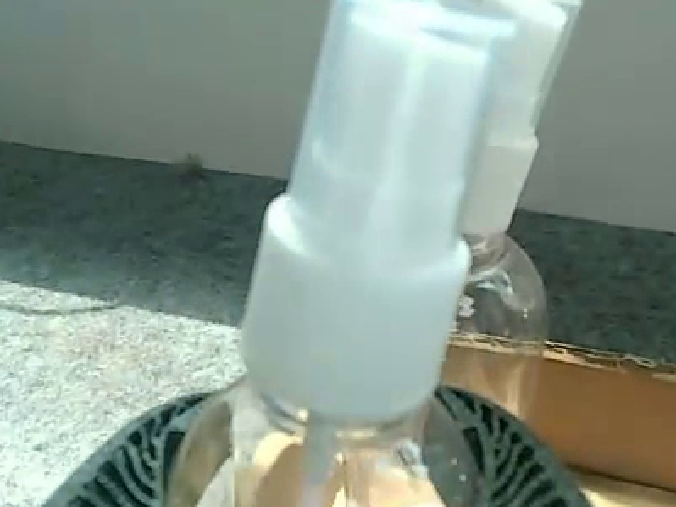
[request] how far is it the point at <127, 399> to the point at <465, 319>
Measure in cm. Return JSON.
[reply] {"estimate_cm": 14.5}
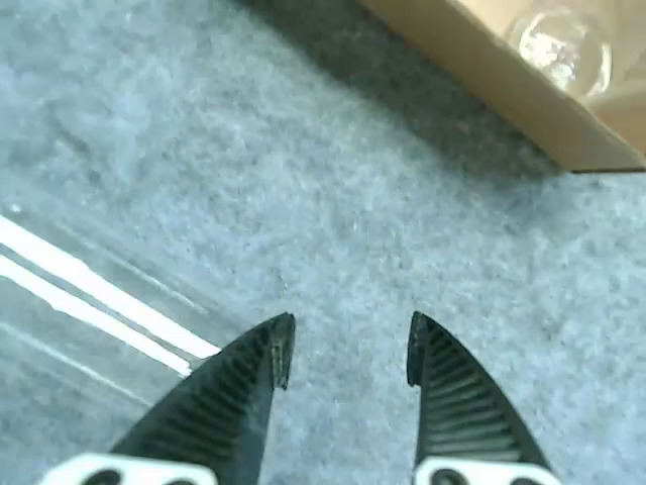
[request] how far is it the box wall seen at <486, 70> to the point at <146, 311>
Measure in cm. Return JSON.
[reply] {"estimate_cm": 12.5}
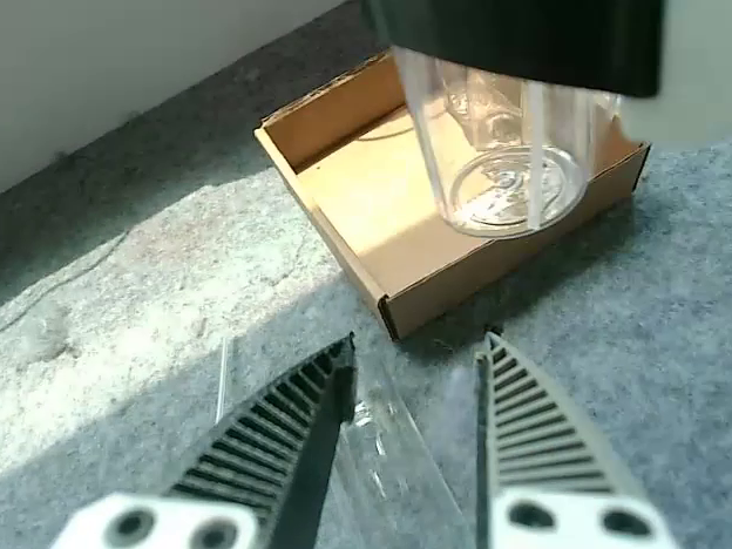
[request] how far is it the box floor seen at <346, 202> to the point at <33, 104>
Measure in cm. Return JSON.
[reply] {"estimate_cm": 24.8}
